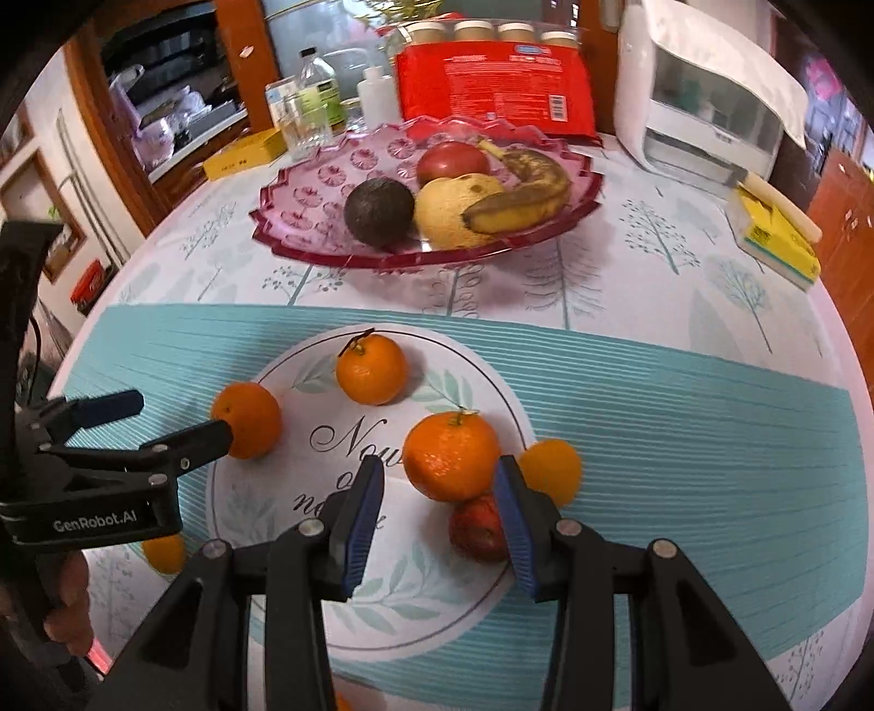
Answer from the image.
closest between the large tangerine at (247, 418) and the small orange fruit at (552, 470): The small orange fruit.
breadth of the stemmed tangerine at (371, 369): 39 mm.
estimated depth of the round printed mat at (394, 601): 136 mm.
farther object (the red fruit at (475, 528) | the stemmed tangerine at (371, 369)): The stemmed tangerine.
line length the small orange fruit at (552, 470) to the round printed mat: 100 mm.
